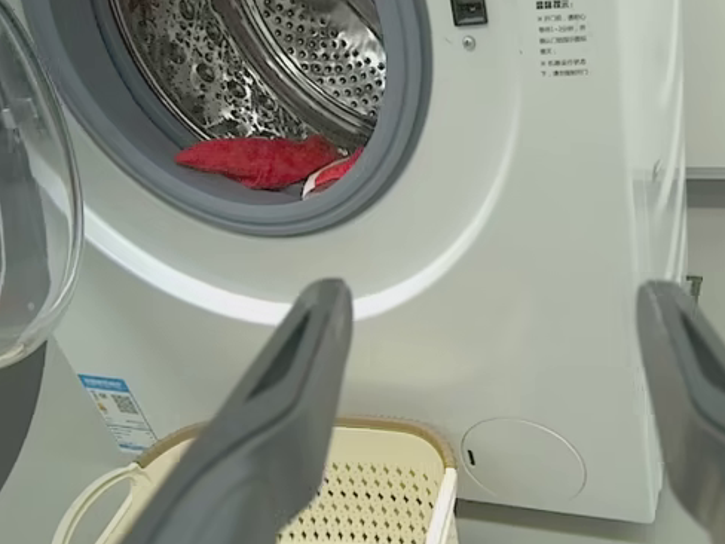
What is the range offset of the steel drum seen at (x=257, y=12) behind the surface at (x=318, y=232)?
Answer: 25.2 centimetres
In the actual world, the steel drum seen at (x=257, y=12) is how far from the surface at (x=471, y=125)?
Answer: 45.0 centimetres
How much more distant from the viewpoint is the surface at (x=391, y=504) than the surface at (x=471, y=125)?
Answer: 17.7 centimetres
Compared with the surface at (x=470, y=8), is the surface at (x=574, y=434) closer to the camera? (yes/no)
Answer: No
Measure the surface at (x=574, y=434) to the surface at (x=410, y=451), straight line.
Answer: 14.3 centimetres
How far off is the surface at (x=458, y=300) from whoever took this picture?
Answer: 56.3 centimetres
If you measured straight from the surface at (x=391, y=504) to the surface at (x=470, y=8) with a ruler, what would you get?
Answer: 44.1 centimetres
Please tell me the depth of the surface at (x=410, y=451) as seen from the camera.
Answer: 63.6 centimetres
